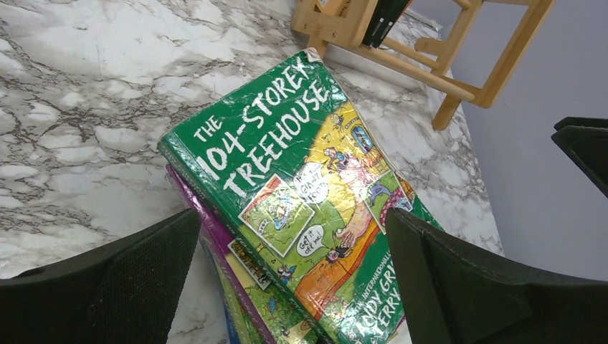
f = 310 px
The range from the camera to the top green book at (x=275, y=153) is 20.6 cm.
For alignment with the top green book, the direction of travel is left.
